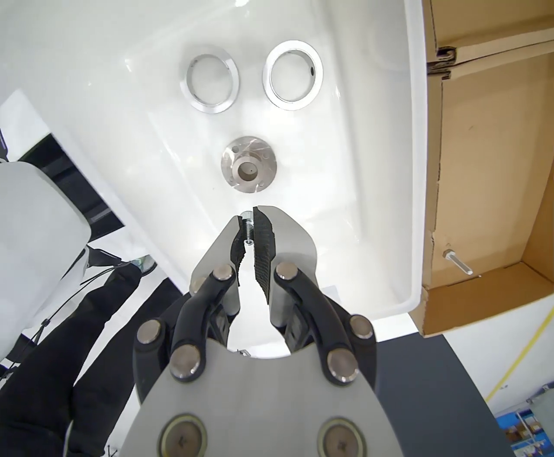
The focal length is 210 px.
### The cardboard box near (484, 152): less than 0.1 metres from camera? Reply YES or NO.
NO.

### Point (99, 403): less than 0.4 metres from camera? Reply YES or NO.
NO.

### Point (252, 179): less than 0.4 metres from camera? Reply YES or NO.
YES.

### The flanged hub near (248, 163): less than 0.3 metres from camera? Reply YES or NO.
YES.

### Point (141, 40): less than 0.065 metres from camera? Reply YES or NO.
NO.

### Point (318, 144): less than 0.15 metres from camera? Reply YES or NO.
NO.

